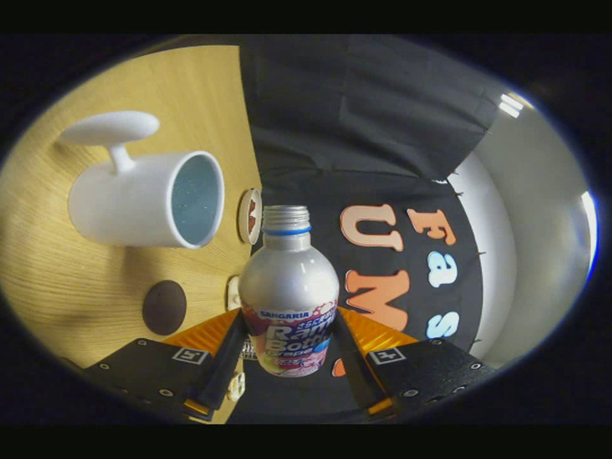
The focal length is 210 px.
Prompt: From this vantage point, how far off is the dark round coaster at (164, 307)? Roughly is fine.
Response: ~8 inches

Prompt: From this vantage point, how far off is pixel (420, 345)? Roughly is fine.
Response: ~3 inches

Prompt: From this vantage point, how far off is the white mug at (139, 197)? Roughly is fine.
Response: ~2 inches

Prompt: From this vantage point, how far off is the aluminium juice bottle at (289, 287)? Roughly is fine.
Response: ~4 inches

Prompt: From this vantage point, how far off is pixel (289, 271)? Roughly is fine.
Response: ~4 inches

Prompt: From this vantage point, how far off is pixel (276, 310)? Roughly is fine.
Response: ~4 inches

